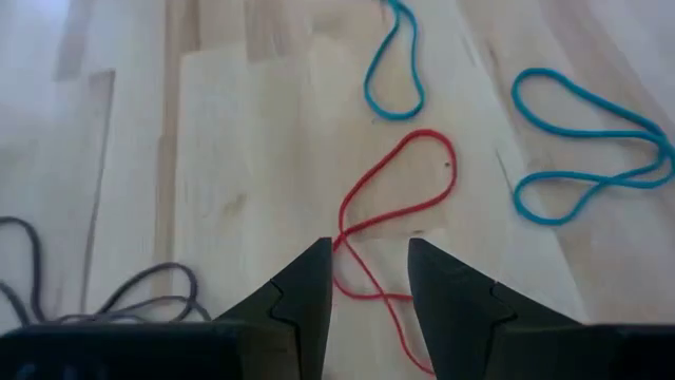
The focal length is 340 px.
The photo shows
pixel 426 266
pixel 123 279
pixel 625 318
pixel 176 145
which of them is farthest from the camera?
pixel 176 145

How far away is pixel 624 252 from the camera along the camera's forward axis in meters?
0.14

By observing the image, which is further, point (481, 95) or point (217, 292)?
point (481, 95)

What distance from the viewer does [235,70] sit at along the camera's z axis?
0.21 meters

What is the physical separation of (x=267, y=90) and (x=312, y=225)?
0.09 meters

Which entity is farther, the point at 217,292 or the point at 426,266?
the point at 217,292

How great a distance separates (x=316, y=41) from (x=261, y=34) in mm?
38

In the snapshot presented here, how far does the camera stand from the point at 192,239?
168 millimetres

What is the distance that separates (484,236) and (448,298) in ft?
0.29

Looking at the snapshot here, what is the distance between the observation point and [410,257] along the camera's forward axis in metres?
0.10

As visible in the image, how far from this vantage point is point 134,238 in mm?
172

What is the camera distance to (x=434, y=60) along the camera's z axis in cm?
19.4

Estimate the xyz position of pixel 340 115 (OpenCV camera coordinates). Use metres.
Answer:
(0.000, -0.042, 0.187)

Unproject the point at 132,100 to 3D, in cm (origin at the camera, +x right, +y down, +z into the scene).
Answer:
(-12.7, -5.6, 20.7)

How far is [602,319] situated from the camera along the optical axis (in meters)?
0.14

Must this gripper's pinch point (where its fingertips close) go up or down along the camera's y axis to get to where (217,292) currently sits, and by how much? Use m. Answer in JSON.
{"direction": "down", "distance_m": 0.027}

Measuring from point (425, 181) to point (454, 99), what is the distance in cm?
5.1

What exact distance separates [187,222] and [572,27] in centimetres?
23.6

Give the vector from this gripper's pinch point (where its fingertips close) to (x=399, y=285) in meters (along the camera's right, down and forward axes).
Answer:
(0.016, 0.021, 0.040)

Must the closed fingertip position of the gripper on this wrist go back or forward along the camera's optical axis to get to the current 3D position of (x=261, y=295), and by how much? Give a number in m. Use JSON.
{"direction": "back", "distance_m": 0.042}

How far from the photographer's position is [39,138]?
20.4cm

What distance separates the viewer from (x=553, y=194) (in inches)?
6.16

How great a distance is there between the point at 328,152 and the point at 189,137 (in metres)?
0.08

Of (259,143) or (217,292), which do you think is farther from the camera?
(259,143)

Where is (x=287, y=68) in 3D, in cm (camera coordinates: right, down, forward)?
(-3.2, -7.5, 20.4)

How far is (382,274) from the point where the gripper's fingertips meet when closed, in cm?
4.6

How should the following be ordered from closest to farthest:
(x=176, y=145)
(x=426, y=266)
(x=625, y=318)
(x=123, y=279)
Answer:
1. (x=426, y=266)
2. (x=625, y=318)
3. (x=123, y=279)
4. (x=176, y=145)
